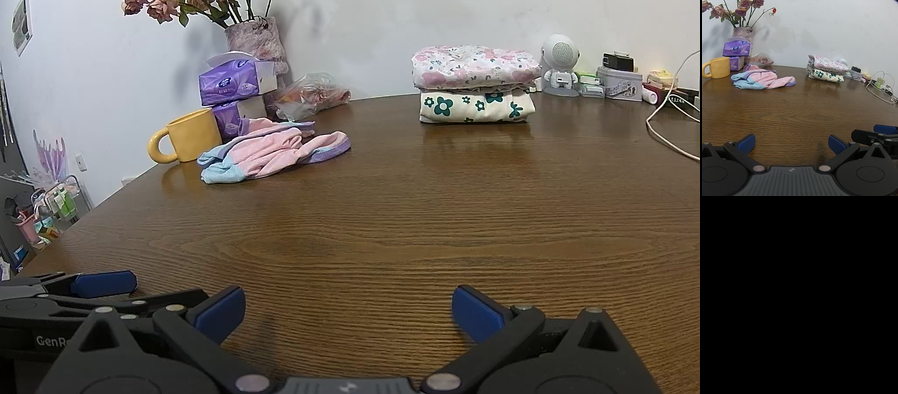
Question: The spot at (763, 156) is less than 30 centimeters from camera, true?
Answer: Yes.

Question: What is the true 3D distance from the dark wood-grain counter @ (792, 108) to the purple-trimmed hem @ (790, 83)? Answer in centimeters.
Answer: 14.5 centimeters.

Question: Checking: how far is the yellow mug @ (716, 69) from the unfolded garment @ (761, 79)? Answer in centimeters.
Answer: 21.3 centimeters.

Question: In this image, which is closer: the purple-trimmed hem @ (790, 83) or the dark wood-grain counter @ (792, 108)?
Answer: The dark wood-grain counter.

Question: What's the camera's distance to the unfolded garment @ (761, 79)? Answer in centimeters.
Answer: 33.2 centimeters.

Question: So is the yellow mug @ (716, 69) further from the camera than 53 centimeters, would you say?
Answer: No.

